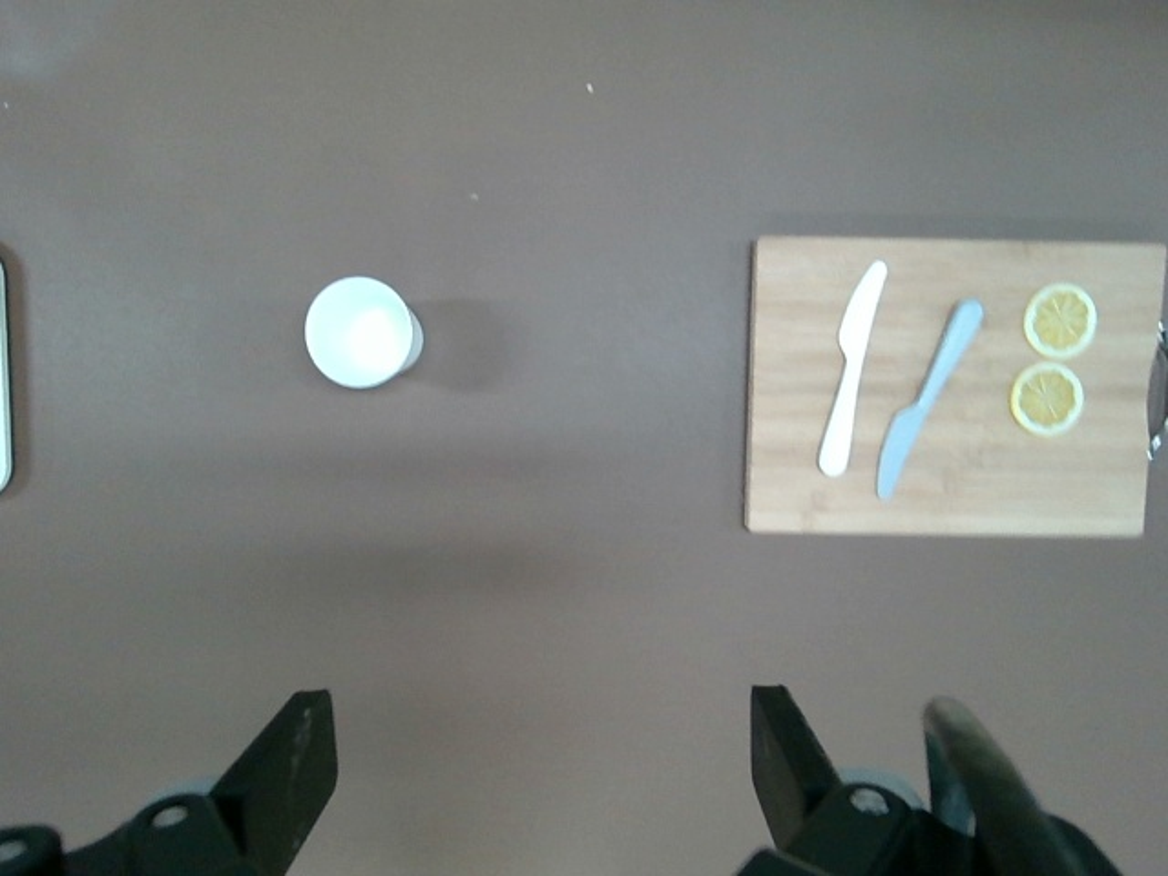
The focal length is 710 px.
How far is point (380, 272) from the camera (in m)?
0.578
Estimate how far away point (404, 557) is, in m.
0.598
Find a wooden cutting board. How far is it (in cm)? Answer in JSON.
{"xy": [979, 475], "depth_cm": 57.9}
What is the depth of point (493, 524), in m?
0.595
